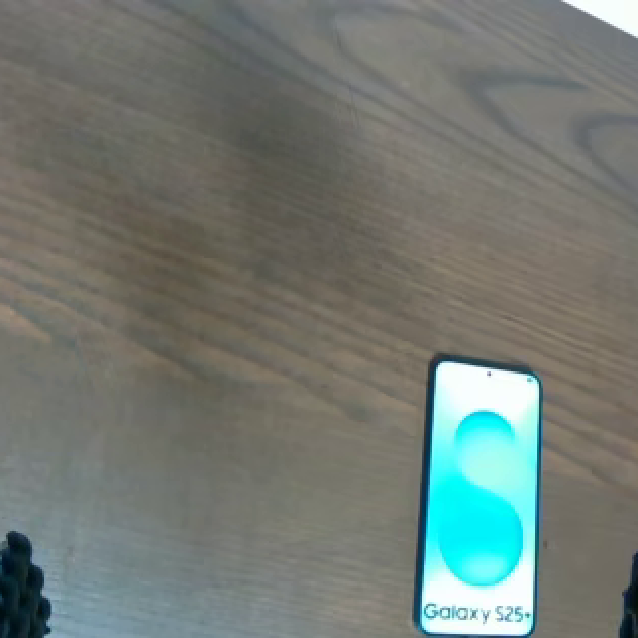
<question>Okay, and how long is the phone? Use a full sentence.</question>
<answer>The longest side of the phone is approximately 0.158 m.</answer>
